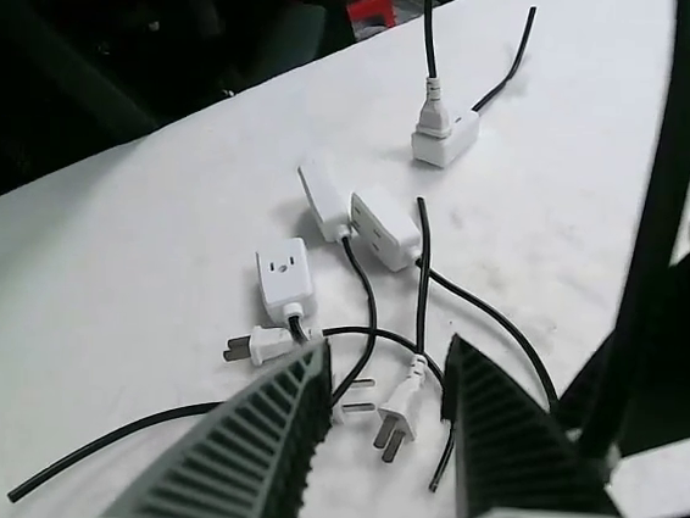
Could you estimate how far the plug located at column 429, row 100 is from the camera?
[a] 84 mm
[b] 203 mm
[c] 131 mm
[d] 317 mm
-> d
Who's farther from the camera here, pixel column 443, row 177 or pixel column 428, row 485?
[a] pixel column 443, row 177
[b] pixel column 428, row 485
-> a
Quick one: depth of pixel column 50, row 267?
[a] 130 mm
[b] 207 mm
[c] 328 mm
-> c
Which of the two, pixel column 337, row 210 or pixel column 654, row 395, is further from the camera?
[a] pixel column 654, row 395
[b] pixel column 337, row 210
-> b
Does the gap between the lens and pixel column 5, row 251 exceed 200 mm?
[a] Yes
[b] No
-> a
